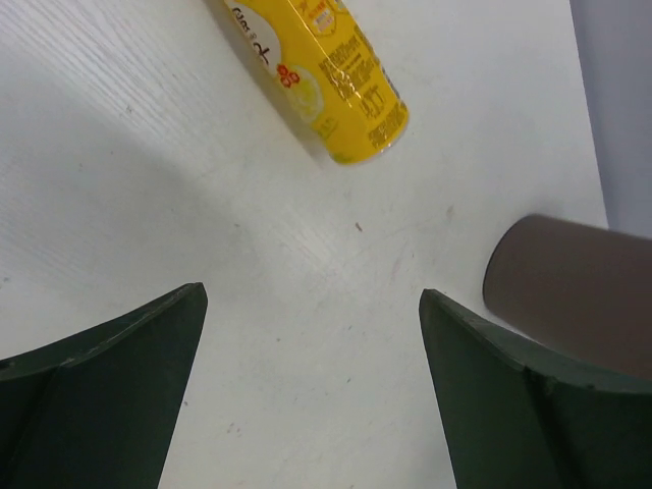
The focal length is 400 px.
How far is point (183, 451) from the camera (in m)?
0.366
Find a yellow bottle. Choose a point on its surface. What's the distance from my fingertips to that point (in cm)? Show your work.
Where the fingertips would meet: pixel (310, 295), depth ≈ 14.9 cm
Yellow bottle: pixel (309, 43), depth ≈ 23.6 cm
Ahead = object depth − fingertip depth = 23.6 − 14.9 = 8.7 cm
Right of the fingertips ≈ -0.4 cm
Down from the fingertips ≈ -13.9 cm
Distance = √(ahead² + right² + down²) = √(8.7² + (-0.4)² + (-13.9)²) = 16.4 cm
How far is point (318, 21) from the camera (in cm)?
23.3
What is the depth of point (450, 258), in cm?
48.3
